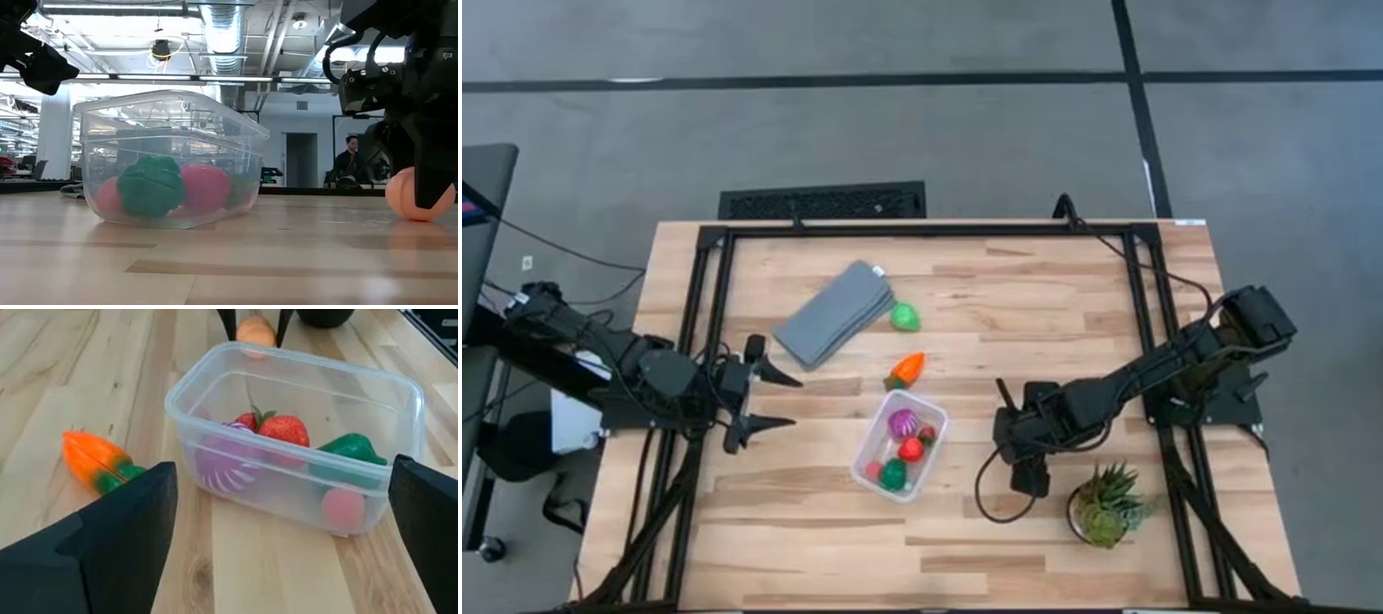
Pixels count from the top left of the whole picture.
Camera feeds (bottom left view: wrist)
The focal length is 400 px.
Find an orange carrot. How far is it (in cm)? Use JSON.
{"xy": [99, 456], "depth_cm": 30.2}
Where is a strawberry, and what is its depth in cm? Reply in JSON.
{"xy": [285, 428], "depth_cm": 32.4}
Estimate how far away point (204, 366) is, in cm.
32.0
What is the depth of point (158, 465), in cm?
10.3
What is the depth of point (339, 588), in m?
0.259
